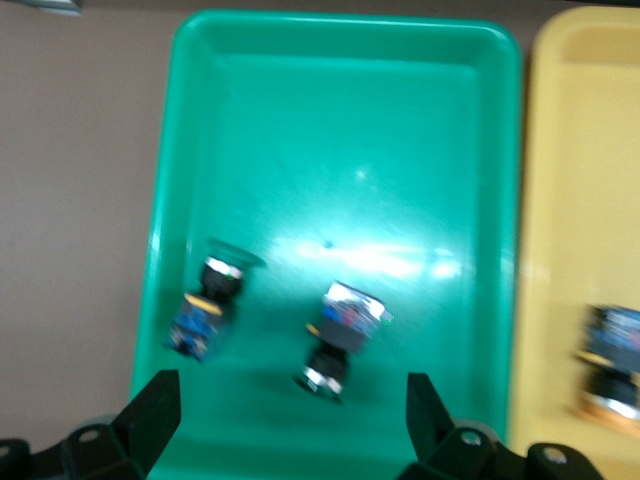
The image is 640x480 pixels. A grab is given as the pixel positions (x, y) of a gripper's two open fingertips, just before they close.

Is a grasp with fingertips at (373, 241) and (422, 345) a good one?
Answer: No

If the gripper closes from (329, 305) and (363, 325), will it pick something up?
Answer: No

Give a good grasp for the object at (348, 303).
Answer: [[311, 294], [382, 336]]

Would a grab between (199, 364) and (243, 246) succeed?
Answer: Yes

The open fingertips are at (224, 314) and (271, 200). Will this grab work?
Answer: No

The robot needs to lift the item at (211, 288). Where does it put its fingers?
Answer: [[185, 287], [249, 319]]

